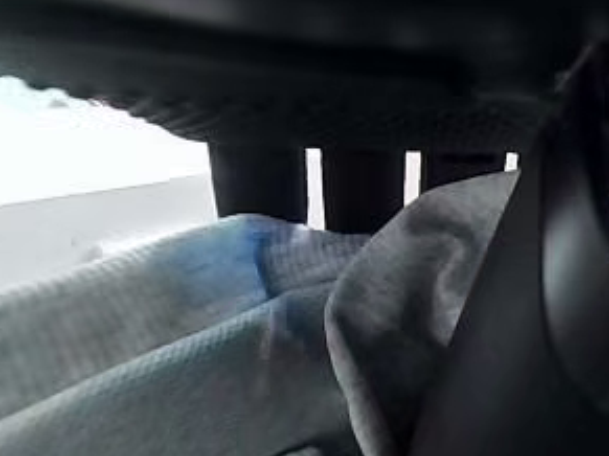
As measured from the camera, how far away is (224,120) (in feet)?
0.285

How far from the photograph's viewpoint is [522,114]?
7.2 centimetres

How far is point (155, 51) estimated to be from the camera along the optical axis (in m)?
0.070

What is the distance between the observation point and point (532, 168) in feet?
0.205

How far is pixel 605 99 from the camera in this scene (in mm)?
57

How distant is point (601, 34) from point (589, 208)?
1.8 centimetres

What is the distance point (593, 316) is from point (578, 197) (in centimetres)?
1.1

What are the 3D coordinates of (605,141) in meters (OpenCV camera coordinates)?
(0.028, -0.008, 0.055)

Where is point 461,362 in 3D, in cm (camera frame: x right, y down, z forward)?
(1.8, 1.6, 7.3)

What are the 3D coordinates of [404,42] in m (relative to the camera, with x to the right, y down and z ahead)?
(0.010, -0.018, 0.063)

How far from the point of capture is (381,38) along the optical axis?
63 millimetres

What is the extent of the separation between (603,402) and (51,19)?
0.063m

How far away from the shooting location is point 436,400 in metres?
0.078

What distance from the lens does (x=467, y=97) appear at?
7.0 cm

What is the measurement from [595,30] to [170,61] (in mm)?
44

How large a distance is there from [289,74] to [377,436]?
0.159ft

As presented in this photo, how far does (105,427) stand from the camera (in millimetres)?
94
